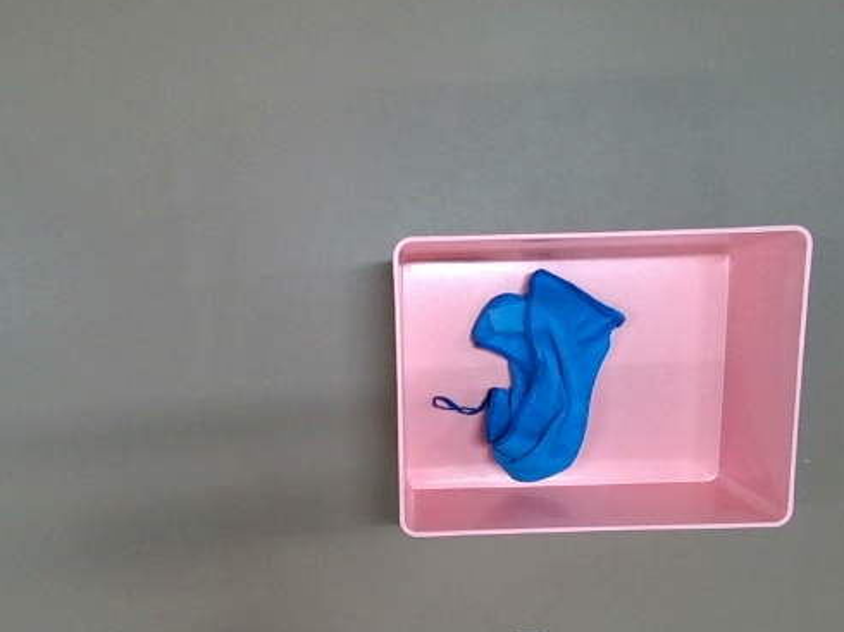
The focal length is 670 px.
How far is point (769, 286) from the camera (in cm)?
55.6
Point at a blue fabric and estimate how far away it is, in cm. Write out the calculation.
Location: (550, 333)
Edge pixels: (493, 449), (581, 289)
Size in pixels = sqrt((581 - 493)^2 + (449 - 289)^2) = 183 px
Real size ≈ 16.6 cm
Distance from the camera = focal length * real size / size in pixels = 670 * 16.6 / 183 = 60.8 cm
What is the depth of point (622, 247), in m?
0.589
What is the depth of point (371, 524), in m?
0.657
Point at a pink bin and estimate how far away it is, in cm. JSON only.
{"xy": [691, 436], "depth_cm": 63.5}
